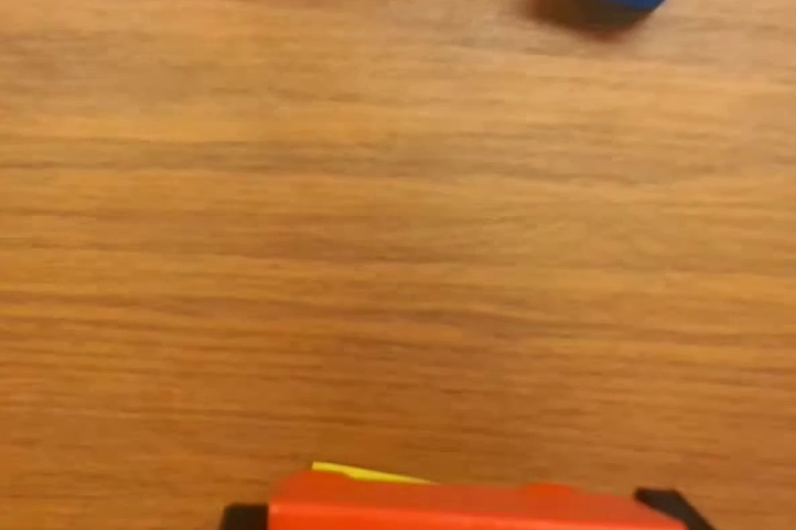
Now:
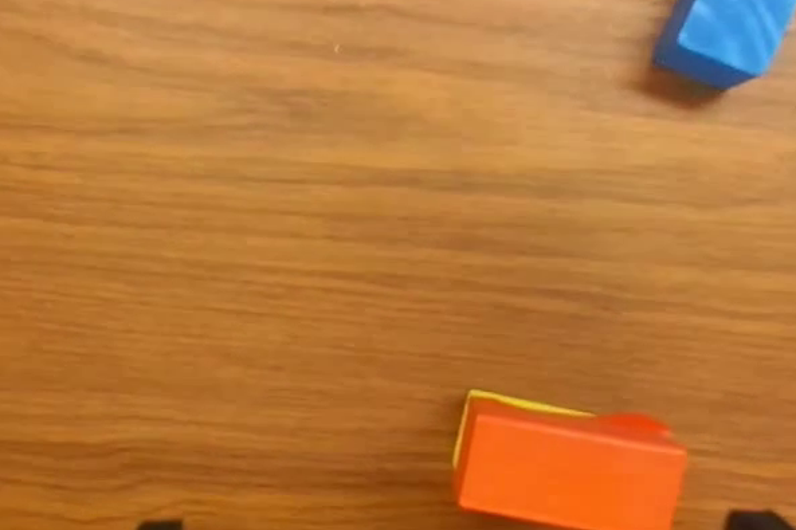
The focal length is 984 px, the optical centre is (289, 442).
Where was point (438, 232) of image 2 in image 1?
[252, 233]
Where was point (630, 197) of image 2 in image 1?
[525, 172]
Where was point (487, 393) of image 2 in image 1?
[334, 466]
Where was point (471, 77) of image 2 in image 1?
[286, 6]
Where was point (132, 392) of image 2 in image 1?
out of view
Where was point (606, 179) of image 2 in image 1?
[489, 146]
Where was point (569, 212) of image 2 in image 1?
[440, 197]
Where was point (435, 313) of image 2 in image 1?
[256, 351]
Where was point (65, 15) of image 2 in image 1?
out of view
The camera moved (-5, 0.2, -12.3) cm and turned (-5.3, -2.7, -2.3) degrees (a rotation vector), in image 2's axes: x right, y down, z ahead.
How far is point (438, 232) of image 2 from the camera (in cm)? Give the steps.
Match in image 1: (252, 233)
Lens distortion: small
With the camera's turn undone = (252, 233) rotated by (5.3, 2.7, 2.3) degrees = (309, 135)
Disparity in x = 309 - 438 = -129 px
Pixels from centre = 309 - 289 = 20 px
Depth = (focal length * move right - pixels from centre * move ahead) / disparity = (984 * (-5) - 20 * (-12.3)) / (-129) = (-4920 - (-246)) / (-129) = -4674 / (-129) = 36.2 cm
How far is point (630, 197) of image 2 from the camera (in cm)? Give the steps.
Match in image 1: (525, 172)
Lens distortion: small
With the camera's turn undone = (525, 172) rotated by (5.3, 2.7, 2.3) degrees = (596, 78)
Disparity in y = 78 - 197 = -119 px
Pixels from centre = 78 - 442 = -364 px
Depth = (focal length * move down - pixels from centre * move ahead) / disparity = (984 * 0.2 - (-364) * (-12.3)) / (-119) = (196.8 - 4477.2) / (-119) = -4280.4 / (-119) = 36.0 cm
